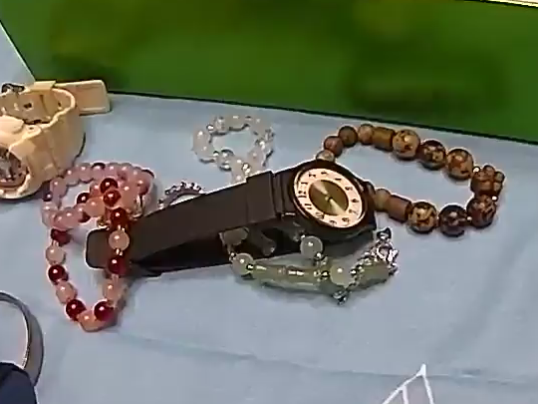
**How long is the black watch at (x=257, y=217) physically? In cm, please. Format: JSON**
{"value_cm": 9.5}

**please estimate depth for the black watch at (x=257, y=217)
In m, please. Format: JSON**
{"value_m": 0.220}

